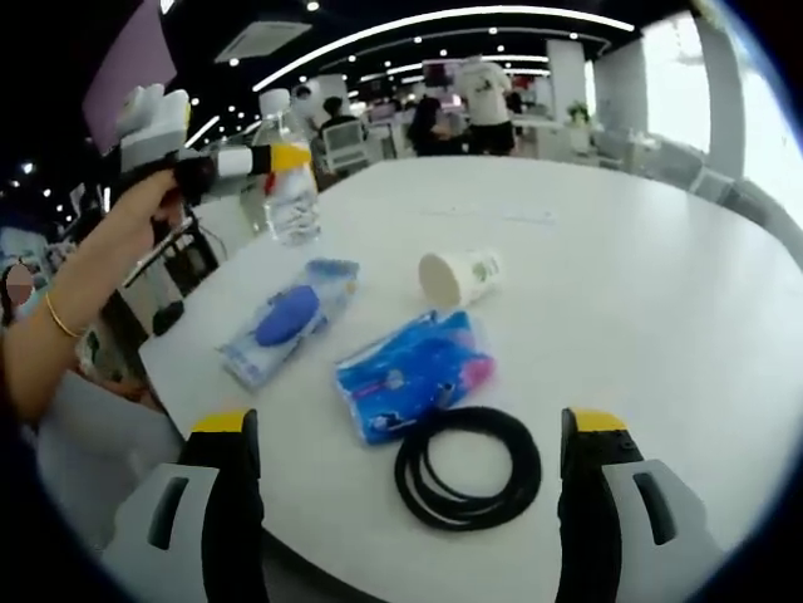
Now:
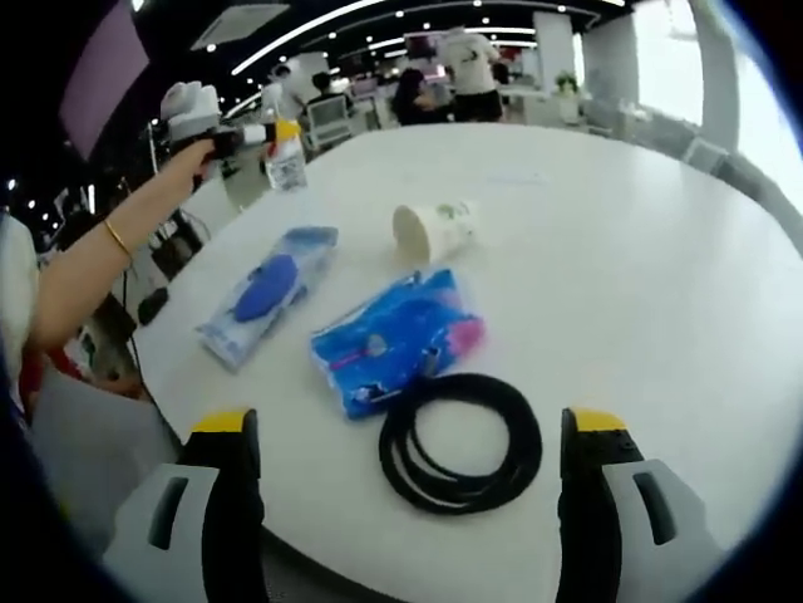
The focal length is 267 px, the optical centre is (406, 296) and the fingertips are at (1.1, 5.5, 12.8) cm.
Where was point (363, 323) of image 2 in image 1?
[384, 358]
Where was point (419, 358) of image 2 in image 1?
[435, 392]
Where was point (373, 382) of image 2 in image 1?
[391, 411]
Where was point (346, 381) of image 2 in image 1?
[367, 410]
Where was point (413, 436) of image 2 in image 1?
[426, 461]
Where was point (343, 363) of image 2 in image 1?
[363, 394]
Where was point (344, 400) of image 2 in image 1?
[363, 427]
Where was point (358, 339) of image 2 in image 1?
[379, 373]
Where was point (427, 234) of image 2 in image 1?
[459, 287]
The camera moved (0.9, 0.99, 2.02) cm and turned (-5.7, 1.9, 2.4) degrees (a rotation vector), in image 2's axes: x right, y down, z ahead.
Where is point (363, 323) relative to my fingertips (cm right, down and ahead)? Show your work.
Match in image 1: (384, 358)
Lens distortion: small
With the camera's turn undone = (384, 358) rotated by (5.7, -1.9, -2.4) degrees = (378, 332)
Disparity in x = 378 - 363 = 15 px
Pixels from centre = 378 - 406 = -28 px
Depth = (focal length * move right - pixels from centre * move ahead) / disparity = (267 * 0.9 - (-28) * 2.02) / 15 = (240.3 - (-56.56)) / 15 = 296.86 / 15 = 19.8 cm
Right of the camera = (x - centre x) * depth / focal length = (363 - 406) * 19.8 / 267 = -3.2 cm
Down from the camera = (y - centre y) * depth / focal length = (323 - 296) * 19.8 / 267 = 2.0 cm
From the fingertips = (right, down, depth) - fingertips = (-3.2, 2.0, 19.8) - (1.1, 5.5, 12.8) = (-4.3, -3.5, 7.0) cm
Between the fingers? no
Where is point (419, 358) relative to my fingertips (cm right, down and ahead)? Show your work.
Match in image 1: (435, 392)
Lens distortion: small
With the camera's turn undone = (435, 392) rotated by (5.7, -1.9, -2.4) degrees = (429, 362)
Disparity in x = 429 - 419 = 10 px
Pixels from centre = 429 - 406 = 23 px
Depth = (focal length * move right - pixels from centre * move ahead) / disparity = (267 * 0.9 - 23 * 2.02) / 10 = (240.3 - 46.46) / 10 = 193.84 / 10 = 19.4 cm
Right of the camera = (x - centre x) * depth / focal length = (419 - 406) * 19.4 / 267 = 0.9 cm
Down from the camera = (y - centre y) * depth / focal length = (358 - 296) * 19.4 / 267 = 4.5 cm
From the fingertips = (right, down, depth) - fingertips = (0.9, 4.5, 19.4) - (1.1, 5.5, 12.8) = (-0.2, -1.0, 6.6) cm
Between the fingers? no
